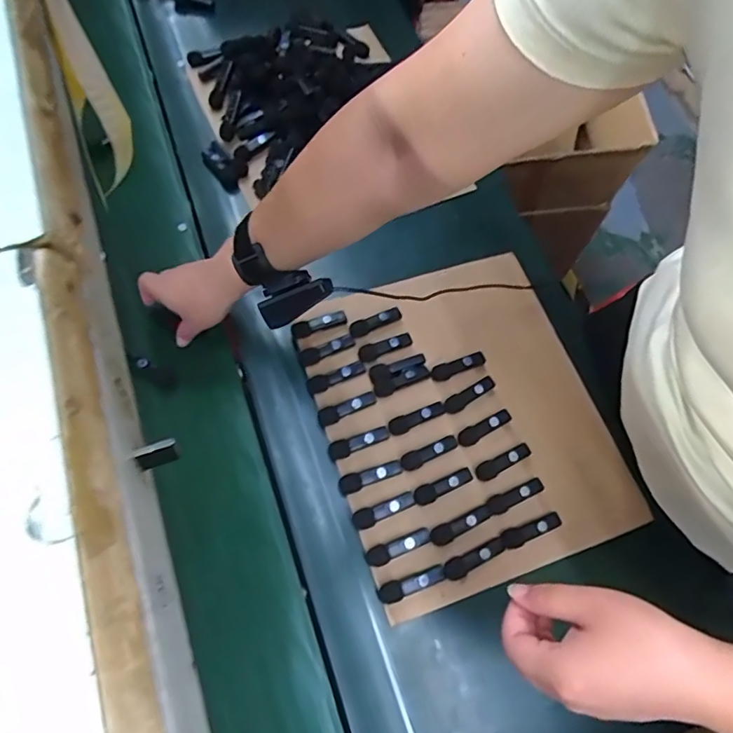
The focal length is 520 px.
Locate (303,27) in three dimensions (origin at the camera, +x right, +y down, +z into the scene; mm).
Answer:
(-93, -496, 761)

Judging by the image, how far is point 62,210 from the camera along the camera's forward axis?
12.4cm

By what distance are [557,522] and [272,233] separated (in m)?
0.40

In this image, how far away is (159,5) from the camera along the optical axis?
797 millimetres

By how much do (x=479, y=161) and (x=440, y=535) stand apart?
0.35 meters

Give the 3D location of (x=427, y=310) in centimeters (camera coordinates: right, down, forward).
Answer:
(7.1, -6.6, 61.3)

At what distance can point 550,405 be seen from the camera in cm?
57.6

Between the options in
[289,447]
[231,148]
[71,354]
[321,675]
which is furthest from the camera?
[231,148]

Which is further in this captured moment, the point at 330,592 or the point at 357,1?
the point at 357,1

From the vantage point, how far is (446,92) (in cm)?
30.8

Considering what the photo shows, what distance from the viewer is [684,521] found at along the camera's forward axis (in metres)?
0.46

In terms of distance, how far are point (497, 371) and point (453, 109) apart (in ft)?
1.10

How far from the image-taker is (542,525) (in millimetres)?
526

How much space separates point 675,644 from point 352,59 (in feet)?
2.58

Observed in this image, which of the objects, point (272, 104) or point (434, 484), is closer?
point (434, 484)

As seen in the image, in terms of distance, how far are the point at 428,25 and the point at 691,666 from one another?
98.5cm

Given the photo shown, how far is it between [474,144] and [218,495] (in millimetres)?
397

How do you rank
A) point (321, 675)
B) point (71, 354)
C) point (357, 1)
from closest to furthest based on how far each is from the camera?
1. point (71, 354)
2. point (321, 675)
3. point (357, 1)

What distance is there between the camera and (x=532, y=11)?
24.6 cm

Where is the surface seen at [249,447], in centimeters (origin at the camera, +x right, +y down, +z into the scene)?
(-12.5, 8.6, 55.6)

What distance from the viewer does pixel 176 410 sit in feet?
1.82

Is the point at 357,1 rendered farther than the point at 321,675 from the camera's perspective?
Yes

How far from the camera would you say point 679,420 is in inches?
16.31
